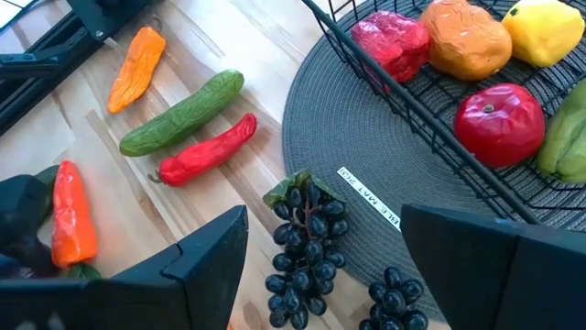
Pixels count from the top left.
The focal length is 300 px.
the surface at 267,256 depth beyond the surface at 212,227 (centimeters) = 23
the surface at 50,129–the dark grapes at 302,240 distance (centimeters) = 41
farther item, the surface at 57,44 vs the surface at 8,251 = surface at 57,44
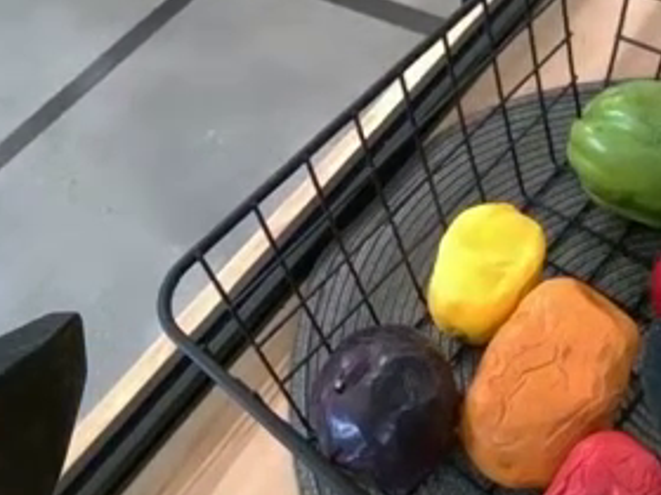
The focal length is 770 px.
the surface at 567,67 depth beyond the yellow lemon at 487,262 (centimeters) = 12
the surface at 355,12–the yellow lemon at 487,262 distance (centimeters) = 159
farther item, the surface at 17,220 vs the surface at 345,189 = surface at 17,220
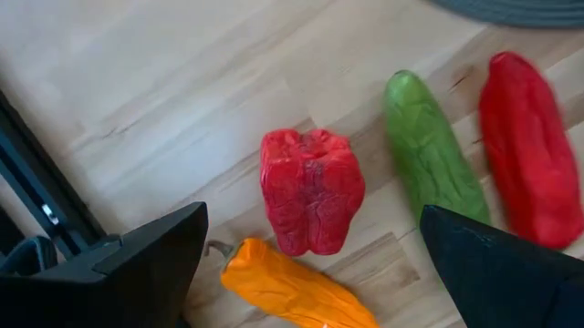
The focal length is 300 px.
the orange pepper at 285,292–the red bell pepper at 310,190 distance (centimeters) = 8
farther item, the orange pepper at 285,292 vs the red bell pepper at 310,190 = orange pepper
